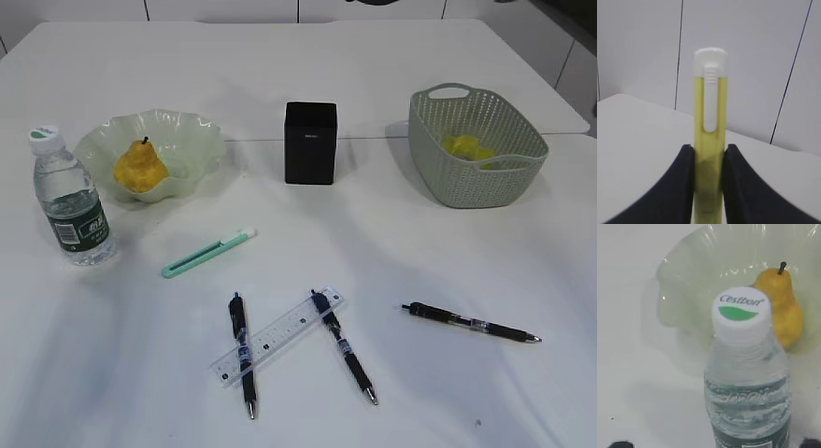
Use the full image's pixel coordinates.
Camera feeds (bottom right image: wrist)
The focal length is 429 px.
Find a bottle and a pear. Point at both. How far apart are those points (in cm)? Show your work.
Bottle: at (746, 399), depth ≈ 26.0 cm
Pear: at (781, 312), depth ≈ 38.8 cm
Difference in the image plane ≈ 7.9 cm
Depth difference = 38.8 − 26.0 = 12.8 cm
Distance = √(difference in the image plane² + depth difference²) = √(7.9² + 12.8²) = 15.0 cm
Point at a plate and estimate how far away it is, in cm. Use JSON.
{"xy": [690, 266], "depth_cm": 47.3}
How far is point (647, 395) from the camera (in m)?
0.421
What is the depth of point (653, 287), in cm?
52.1
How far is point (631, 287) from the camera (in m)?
0.526
